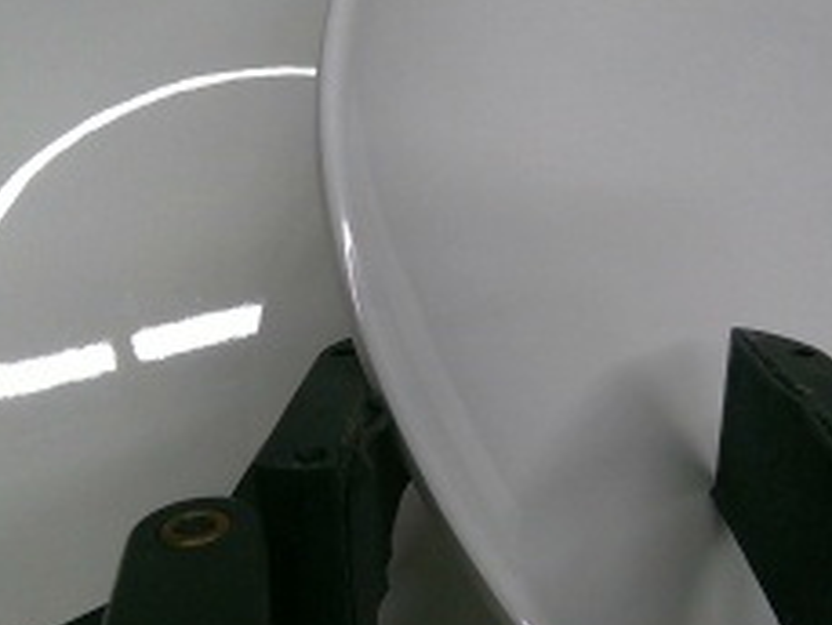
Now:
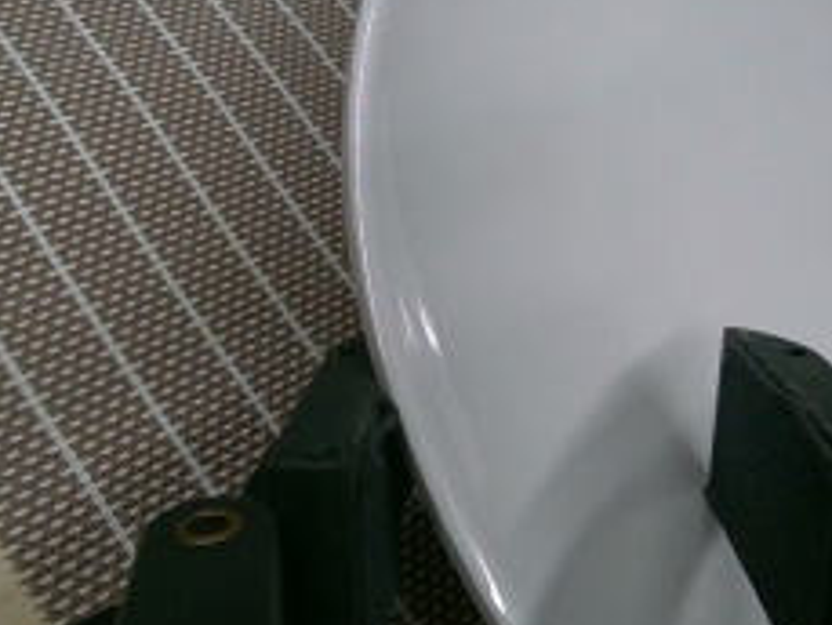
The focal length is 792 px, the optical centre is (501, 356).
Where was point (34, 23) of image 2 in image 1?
out of view
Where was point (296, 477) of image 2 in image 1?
on the gripper
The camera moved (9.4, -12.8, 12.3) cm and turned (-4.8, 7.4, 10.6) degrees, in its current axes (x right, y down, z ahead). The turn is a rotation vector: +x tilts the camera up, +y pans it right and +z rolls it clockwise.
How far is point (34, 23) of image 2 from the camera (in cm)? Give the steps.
In image 1: out of view, so can't triangulate
Depth by eye ≈ 13.7 cm
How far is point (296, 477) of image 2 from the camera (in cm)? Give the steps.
In image 1: it moves with the camera, so can't triangulate
Depth by eye ≈ 7.0 cm
